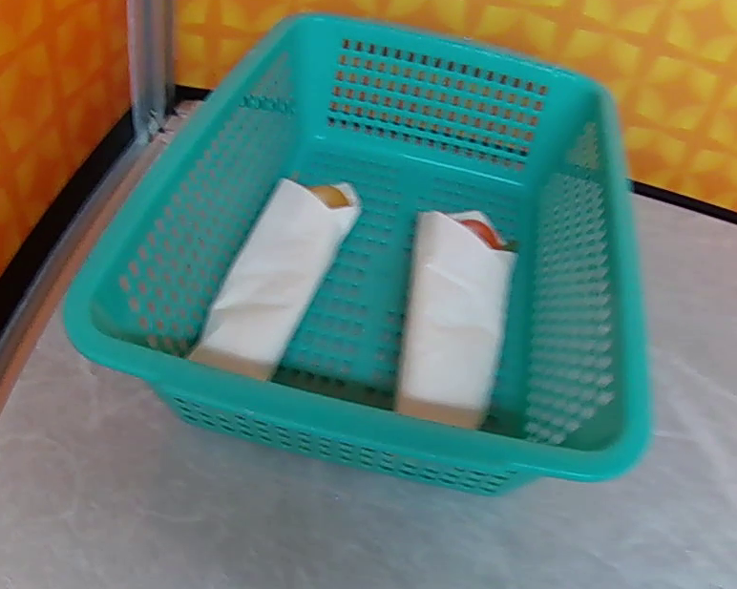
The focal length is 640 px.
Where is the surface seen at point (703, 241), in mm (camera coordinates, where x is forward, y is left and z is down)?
(513, -295, -49)

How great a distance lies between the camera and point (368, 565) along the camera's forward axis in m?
0.302

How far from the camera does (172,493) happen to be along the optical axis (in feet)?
1.037

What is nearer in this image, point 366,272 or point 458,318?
point 458,318

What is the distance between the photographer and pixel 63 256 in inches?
17.92

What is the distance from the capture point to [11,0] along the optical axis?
0.332m

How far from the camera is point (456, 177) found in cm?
51.8

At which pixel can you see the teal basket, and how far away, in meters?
(439, 96), 0.495 meters

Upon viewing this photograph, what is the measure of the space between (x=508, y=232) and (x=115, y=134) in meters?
0.363

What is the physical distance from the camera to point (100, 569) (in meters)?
0.281

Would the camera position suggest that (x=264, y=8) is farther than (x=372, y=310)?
Yes

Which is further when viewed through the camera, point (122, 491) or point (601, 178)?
point (601, 178)

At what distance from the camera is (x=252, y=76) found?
407 millimetres

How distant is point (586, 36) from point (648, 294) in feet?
0.727

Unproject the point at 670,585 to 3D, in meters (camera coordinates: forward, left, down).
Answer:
(0.301, -0.165, 0.163)

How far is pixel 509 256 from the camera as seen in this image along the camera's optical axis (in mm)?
441

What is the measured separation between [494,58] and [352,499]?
0.340 m

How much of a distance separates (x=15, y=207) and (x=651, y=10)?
1.706 feet
